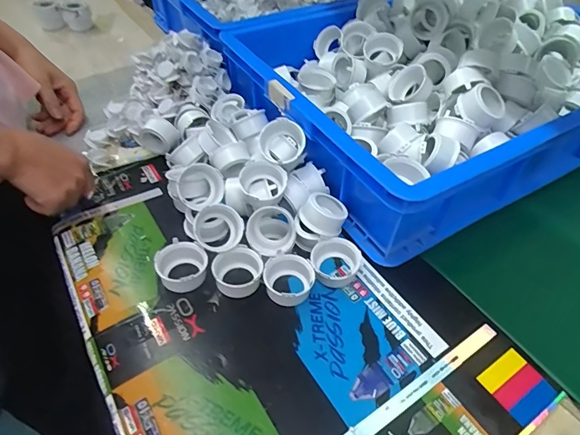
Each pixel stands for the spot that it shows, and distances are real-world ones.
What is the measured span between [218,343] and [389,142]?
0.944ft

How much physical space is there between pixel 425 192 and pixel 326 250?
0.131 metres

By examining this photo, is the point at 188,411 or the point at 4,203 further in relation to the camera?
the point at 4,203

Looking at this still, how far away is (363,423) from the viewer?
0.348 metres

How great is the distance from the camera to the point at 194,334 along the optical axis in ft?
1.298

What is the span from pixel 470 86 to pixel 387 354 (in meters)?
0.316

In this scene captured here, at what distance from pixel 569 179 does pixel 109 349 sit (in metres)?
0.667

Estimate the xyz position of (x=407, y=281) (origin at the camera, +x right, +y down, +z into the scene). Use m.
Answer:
(0.130, 0.071, 0.442)

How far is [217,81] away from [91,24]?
48.2 centimetres

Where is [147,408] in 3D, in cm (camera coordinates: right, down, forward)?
(-12.4, 16.7, 34.5)

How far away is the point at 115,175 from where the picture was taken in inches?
21.80

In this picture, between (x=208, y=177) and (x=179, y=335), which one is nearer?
(x=179, y=335)

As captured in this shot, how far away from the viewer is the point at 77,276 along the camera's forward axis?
43.6cm

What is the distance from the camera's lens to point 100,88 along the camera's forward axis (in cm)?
68.6

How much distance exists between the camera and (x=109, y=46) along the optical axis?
82.0 centimetres

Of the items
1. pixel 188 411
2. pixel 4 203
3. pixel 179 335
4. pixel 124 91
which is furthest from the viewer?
pixel 124 91

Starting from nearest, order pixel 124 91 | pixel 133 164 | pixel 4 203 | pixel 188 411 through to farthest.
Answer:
pixel 188 411 < pixel 4 203 < pixel 133 164 < pixel 124 91

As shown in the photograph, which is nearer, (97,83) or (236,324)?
(236,324)

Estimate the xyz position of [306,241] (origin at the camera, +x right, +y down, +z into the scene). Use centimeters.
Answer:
(1.9, 2.8, 45.8)

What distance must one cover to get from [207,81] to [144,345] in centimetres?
39.9

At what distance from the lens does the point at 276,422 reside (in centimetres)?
34.3

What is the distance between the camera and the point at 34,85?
521 mm

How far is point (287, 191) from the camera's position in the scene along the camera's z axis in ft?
1.563
